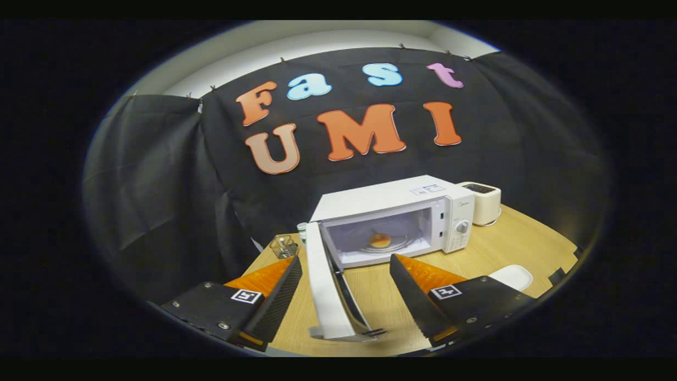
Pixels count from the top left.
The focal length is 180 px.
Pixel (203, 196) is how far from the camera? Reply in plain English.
In camera coordinates, pixel (203, 196) has a depth of 86 centimetres.
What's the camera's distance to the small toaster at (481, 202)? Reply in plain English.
The z-distance from the camera to the small toaster at (481, 202) is 49 centimetres.
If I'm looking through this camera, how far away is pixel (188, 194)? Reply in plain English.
The estimated depth of pixel (188, 194) from the camera is 77 centimetres.
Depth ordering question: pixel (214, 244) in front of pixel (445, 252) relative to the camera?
No
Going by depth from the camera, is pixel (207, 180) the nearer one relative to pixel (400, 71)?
No
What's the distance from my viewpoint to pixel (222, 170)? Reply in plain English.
The depth of pixel (222, 170) is 96 centimetres.
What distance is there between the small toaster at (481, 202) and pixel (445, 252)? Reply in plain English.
Between the small toaster at (481, 202) and pixel (445, 252), the distance is 25 centimetres.
